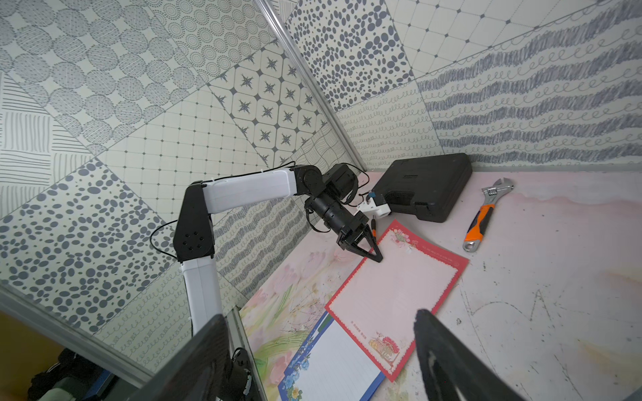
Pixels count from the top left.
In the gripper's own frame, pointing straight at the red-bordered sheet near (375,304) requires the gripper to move down.
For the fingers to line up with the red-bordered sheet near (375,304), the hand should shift 4.7 inches to the right.
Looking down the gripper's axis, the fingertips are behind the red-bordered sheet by 10.7 inches.
